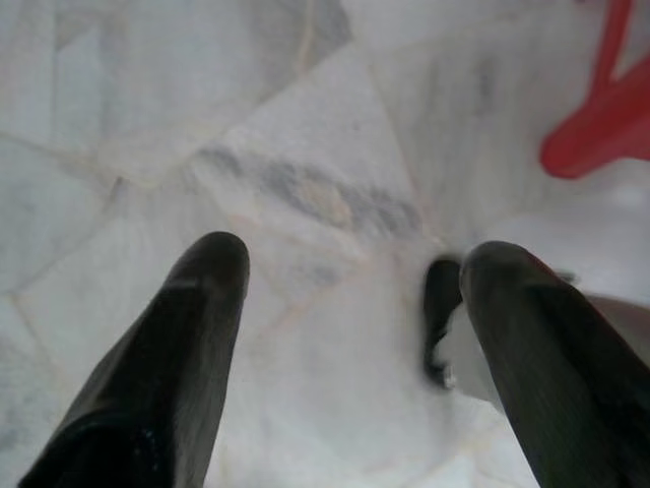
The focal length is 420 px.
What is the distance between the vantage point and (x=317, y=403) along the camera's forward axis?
658mm

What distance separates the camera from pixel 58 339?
0.72 meters

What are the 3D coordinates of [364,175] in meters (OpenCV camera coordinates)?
(0.060, -0.114, 0.673)

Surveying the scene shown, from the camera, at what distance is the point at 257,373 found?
67.1 cm

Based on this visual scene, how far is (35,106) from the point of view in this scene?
795 mm

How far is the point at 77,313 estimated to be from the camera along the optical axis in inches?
28.44

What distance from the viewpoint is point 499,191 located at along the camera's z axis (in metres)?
0.65

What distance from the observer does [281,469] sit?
2.159 ft

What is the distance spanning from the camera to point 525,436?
7.6cm

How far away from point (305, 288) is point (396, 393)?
0.721 ft

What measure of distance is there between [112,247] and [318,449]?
1.611 ft

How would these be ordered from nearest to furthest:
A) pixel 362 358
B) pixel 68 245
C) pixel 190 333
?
pixel 190 333 < pixel 362 358 < pixel 68 245

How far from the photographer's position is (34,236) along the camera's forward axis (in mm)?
754

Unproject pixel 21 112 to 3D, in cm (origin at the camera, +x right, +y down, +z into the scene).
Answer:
(-59.7, -26.1, 79.8)

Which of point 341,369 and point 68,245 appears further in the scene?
point 68,245

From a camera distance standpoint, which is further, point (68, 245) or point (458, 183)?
point (68, 245)

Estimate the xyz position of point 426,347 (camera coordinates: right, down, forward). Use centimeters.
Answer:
(15.3, 15.8, 63.8)

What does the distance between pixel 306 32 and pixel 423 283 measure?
1.542 ft

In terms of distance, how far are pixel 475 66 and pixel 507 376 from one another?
0.70m

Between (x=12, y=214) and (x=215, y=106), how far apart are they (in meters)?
0.44

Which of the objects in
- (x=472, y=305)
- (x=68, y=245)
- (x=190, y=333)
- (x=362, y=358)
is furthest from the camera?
(x=68, y=245)

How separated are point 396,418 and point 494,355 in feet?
2.00

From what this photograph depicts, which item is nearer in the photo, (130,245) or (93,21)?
(130,245)
